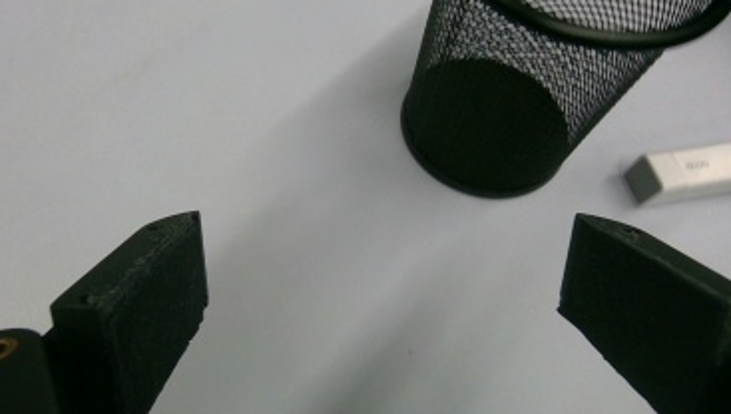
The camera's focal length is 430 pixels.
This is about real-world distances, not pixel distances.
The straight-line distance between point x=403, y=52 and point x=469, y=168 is 9 centimetres.
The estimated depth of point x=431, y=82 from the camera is 18 centimetres.
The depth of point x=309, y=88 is 23 centimetres.
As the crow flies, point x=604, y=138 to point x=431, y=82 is 11 centimetres.
